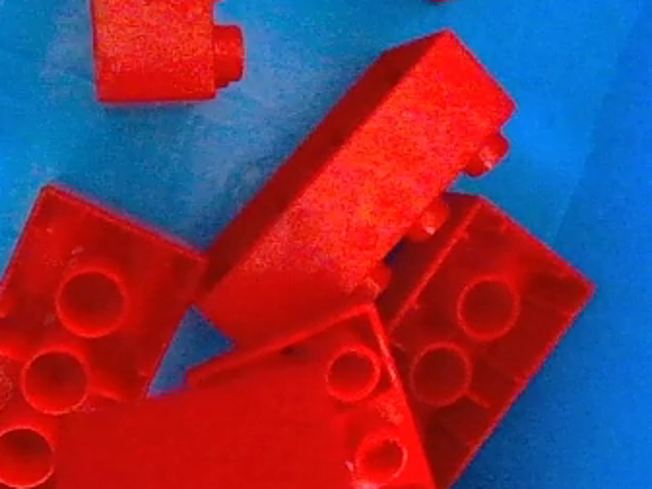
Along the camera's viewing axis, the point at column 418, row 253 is 147 mm out.
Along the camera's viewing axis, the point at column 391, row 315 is 143 mm out.
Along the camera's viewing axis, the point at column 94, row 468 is 75 mm out.
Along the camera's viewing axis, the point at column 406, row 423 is 124 mm out.
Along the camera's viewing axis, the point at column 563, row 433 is 145 mm out.
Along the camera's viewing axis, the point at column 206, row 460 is 75 mm out.
